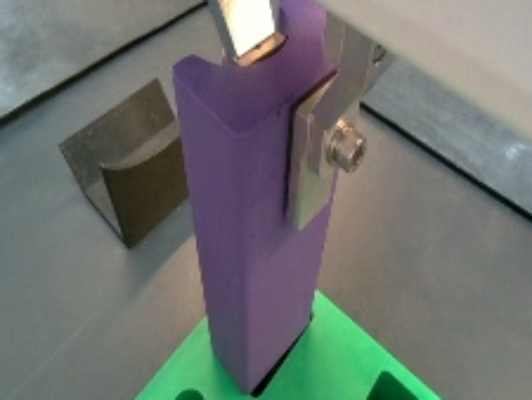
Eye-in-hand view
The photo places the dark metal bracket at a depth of 39.1 cm.
